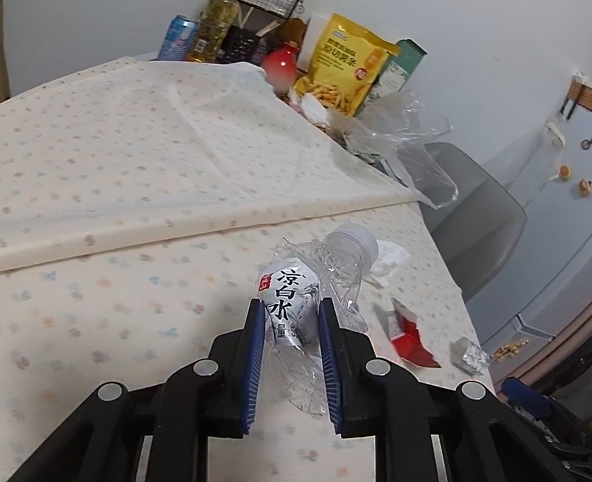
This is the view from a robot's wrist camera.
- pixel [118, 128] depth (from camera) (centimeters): 31.0
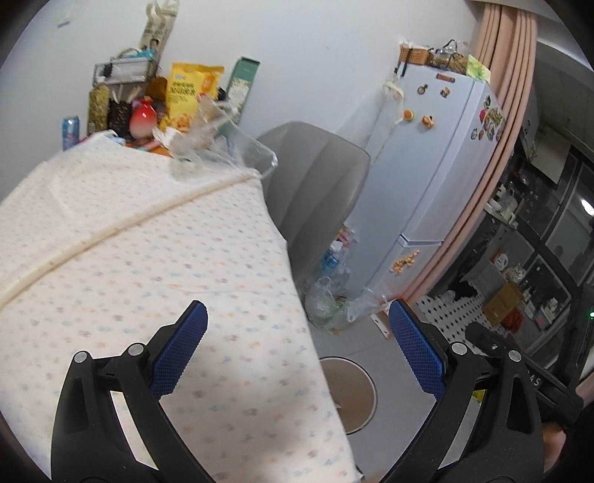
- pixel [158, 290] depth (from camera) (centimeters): 24.1
